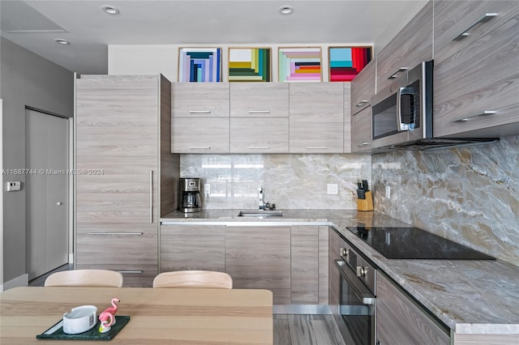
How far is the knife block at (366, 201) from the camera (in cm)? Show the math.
Opposite edges: (366, 191), (366, 211)
Real span ≈ 20.8 cm
Span in the image = 211 - 191 = 20 px
Focal length ≈ 300 px
Distance from the camera = focal length * real span / span in the image = 300 * 20.8 / 20 = 312.0 cm
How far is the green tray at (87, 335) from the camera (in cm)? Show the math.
Opposite edges: (37, 335), (123, 328)
Real span ≈ 29.5 cm
Span in the image = sqrt((123 - 37)^2 + (335 - 328)^2) = 86 px
Distance from the camera = focal length * real span / span in the image = 300 * 29.5 / 86 = 102.9 cm
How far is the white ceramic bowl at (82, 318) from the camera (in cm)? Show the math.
Opposite edges: (62, 319), (97, 319)
Real span ≈ 12.0 cm
Span in the image = 97 - 62 = 35 px
Distance from the camera = focal length * real span / span in the image = 300 * 12.0 / 35 = 102.9 cm
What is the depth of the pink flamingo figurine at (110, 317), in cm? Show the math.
Opposite edges: (112, 298), (105, 332)
Real span ≈ 12.2 cm
Span in the image = sqrt((112 - 105)^2 + (332 - 298)^2) = 35 px
Distance from the camera = focal length * real span / span in the image = 300 * 12.2 / 35 = 104.6 cm
